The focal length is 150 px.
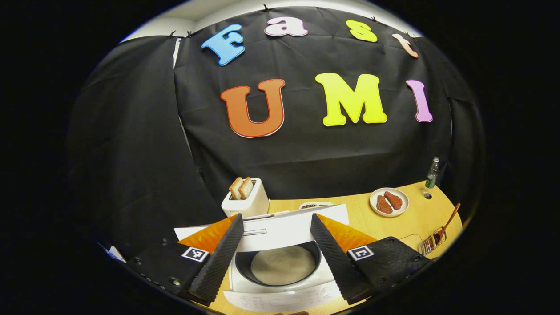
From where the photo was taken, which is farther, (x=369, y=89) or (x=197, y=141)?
(x=197, y=141)

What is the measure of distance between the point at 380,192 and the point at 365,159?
19.6 centimetres

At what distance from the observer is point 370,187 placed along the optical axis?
650 millimetres

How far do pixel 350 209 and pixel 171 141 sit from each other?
2.937ft

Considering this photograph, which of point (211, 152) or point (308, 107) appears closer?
point (308, 107)

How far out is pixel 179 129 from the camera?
0.58m

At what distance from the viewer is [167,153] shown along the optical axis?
52.3 centimetres

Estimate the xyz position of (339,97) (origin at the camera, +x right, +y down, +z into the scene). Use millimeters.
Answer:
(262, -301, 536)

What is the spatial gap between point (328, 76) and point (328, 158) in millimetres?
433

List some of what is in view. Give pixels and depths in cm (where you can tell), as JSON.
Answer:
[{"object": "toaster", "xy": [245, 203], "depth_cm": 42.5}, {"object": "white rice cooker", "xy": [282, 288]}, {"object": "chopstick holder", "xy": [435, 240]}]

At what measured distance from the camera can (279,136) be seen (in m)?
0.63

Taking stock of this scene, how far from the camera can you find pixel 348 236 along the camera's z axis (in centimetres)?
9.1

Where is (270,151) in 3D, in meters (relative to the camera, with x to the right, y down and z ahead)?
(-0.043, -0.034, 0.658)

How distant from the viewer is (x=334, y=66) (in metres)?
0.48

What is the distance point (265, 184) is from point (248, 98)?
0.48 meters

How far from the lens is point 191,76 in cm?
53.3

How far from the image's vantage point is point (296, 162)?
66.1 centimetres
